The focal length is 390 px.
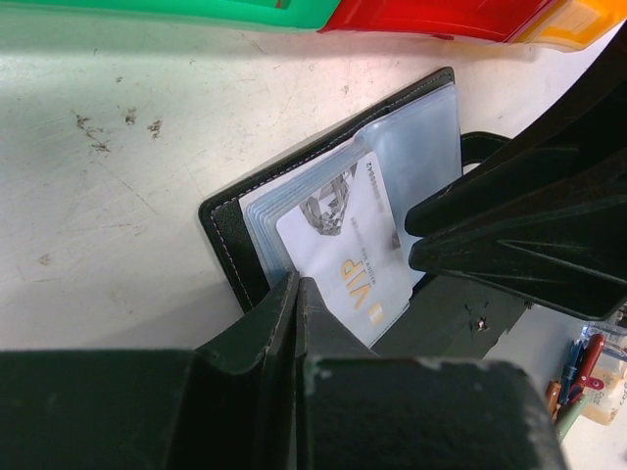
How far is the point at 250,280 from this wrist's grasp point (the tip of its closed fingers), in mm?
19

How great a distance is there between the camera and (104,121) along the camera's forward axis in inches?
4.00

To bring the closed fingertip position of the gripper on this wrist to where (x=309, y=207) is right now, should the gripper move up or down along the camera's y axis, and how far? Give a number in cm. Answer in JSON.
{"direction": "up", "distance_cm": 2.9}

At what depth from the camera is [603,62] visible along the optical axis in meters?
0.142

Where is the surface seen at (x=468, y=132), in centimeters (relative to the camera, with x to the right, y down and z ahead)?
(9.8, -6.6, 23.8)

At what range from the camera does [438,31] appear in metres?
0.139

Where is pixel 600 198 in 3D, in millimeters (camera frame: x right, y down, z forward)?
(95, -14, 125)

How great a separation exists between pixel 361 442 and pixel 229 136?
0.377ft

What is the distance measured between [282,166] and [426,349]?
0.609 feet

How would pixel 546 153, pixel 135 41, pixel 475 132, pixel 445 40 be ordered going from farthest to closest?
pixel 475 132 > pixel 445 40 > pixel 546 153 > pixel 135 41

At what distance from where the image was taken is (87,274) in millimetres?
107

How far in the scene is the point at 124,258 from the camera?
114mm

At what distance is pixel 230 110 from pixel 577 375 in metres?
0.716

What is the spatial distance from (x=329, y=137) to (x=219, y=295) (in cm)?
7.6

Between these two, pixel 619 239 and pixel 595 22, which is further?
pixel 595 22

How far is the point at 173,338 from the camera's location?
5.15 inches

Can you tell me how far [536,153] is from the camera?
5.90 inches

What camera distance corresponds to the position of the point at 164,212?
119 mm

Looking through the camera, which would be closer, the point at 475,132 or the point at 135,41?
the point at 135,41

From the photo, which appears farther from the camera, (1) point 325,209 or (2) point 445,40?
(2) point 445,40

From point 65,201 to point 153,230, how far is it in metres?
0.025

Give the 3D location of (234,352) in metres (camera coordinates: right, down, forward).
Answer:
(-0.015, 0.022, 0.076)

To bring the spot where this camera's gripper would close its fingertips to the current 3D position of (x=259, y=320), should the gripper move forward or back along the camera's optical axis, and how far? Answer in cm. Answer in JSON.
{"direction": "back", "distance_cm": 5.3}

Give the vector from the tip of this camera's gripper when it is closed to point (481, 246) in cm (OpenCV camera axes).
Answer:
(7.4, -1.4, 0.6)

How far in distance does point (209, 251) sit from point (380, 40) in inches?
4.58

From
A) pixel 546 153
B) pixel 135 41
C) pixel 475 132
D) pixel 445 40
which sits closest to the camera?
pixel 135 41

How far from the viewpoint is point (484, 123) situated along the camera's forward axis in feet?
0.818
